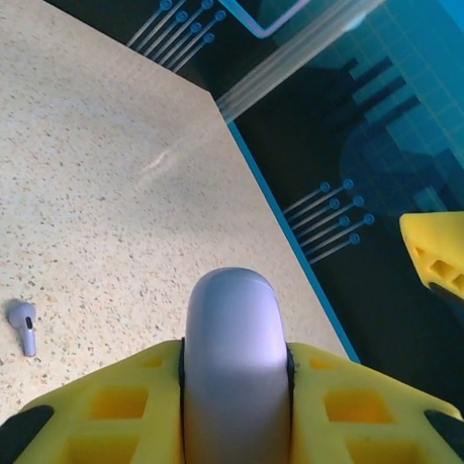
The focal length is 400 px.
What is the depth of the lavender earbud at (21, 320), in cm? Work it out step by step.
Actual size ≈ 2.7 cm
Opposite edges: (21, 301), (21, 345)
Size in the image = 345 − 301 = 44 px
Distance = focal length × actual size ÷ size in the image = 400 × 2.7 ÷ 44 = 24.5 cm
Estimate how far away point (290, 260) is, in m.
0.657
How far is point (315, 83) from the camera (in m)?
0.752
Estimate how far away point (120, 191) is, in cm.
39.6
